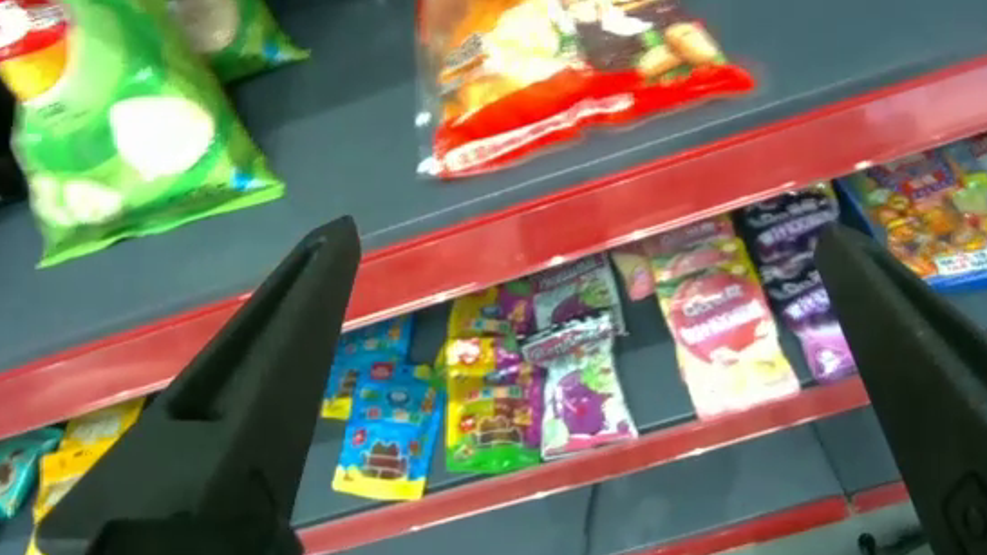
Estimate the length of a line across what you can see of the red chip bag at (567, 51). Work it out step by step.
Physical size ≈ 16.3 cm
Opposite edges: (421, 54), (718, 49)
Size in the image = sqrt((718 - 421)^2 + (54 - 49)^2) = 297 px
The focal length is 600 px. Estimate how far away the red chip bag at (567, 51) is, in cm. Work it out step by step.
Depth = focal length * physical size / size in the image = 600 * 16.3 / 297 = 32.9 cm
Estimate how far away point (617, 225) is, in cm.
31.8
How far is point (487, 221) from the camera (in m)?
0.314
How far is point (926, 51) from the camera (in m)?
0.303
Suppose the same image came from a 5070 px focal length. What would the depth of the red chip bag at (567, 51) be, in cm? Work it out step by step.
Depth = focal length * physical size / size in the image = 5070 * 16.3 / 297 = 278.3 cm
